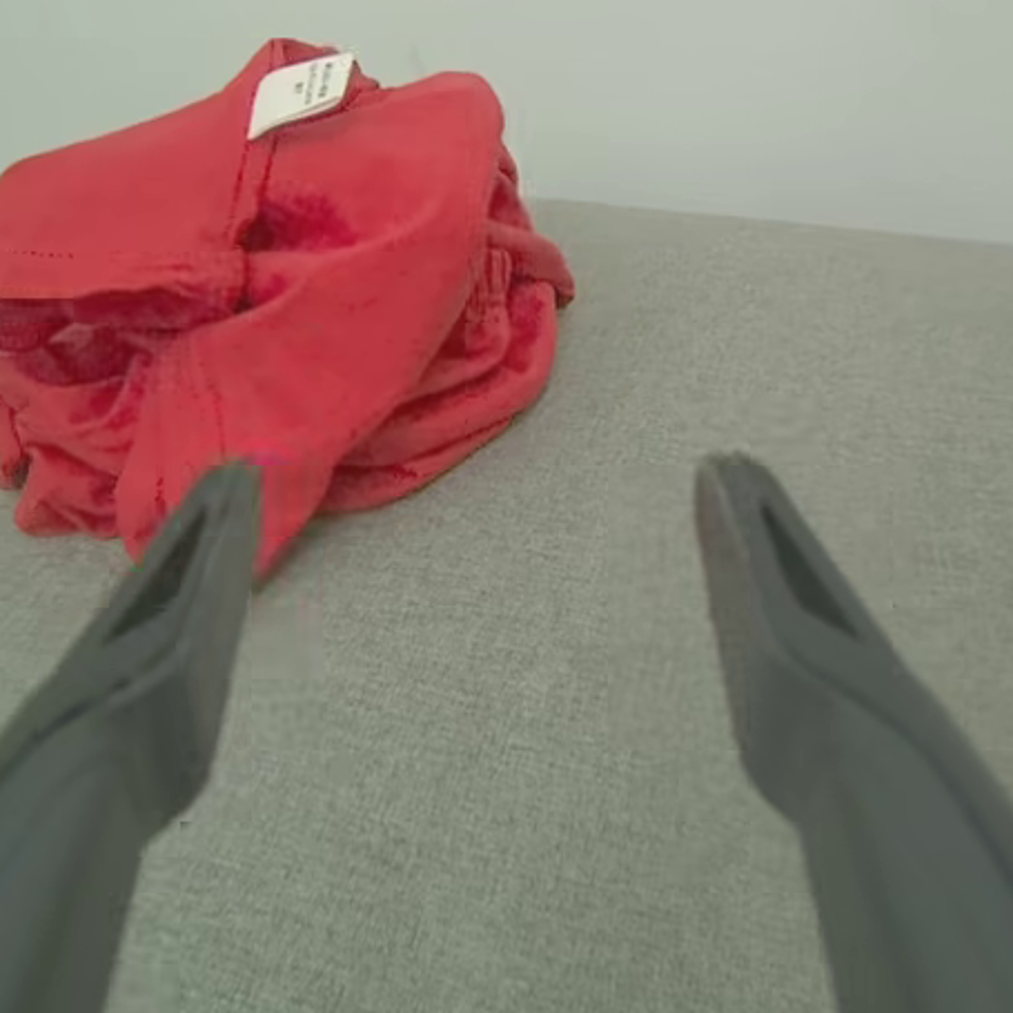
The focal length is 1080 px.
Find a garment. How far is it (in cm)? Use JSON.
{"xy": [252, 288], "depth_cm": 30.7}
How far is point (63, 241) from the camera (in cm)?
30.1
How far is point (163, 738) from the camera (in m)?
0.082
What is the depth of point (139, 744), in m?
0.079
